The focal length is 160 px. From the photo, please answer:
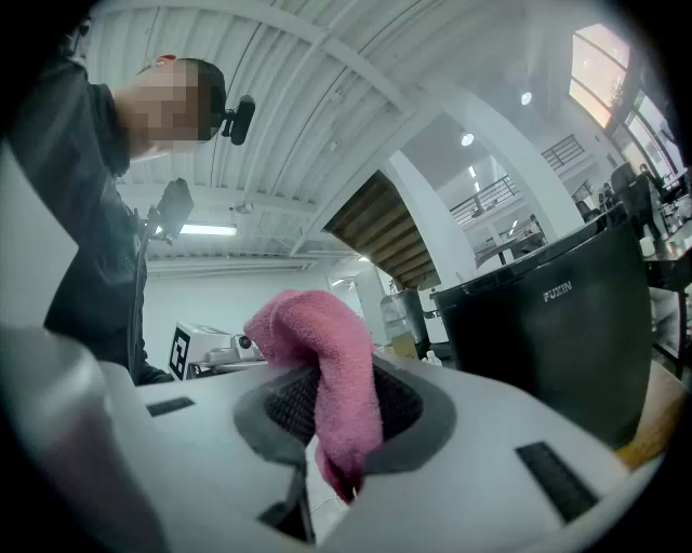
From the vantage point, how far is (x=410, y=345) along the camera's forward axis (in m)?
2.084

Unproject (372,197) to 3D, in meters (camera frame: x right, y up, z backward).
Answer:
(0.425, 1.153, -2.243)

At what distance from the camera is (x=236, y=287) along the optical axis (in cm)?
278.0

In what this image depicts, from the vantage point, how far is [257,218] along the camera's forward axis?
2.276 metres

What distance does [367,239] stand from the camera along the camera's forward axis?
2.887m

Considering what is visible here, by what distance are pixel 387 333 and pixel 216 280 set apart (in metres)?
3.235

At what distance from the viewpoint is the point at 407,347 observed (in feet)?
6.759

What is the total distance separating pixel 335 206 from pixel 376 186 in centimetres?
63.3

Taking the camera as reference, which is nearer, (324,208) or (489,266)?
(489,266)

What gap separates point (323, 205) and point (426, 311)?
202.8cm

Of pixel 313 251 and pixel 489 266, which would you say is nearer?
pixel 489 266

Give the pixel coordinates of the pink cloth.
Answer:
[323,367]

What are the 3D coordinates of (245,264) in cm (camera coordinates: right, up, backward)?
(-176.3, 20.6, -269.7)

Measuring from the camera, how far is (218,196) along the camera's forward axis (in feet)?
4.974

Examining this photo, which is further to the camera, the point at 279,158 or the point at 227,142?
the point at 279,158

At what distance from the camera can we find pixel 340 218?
8.516 feet

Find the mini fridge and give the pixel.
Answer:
(551,314)

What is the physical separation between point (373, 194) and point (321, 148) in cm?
97.7

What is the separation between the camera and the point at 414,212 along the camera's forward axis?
1.449 meters
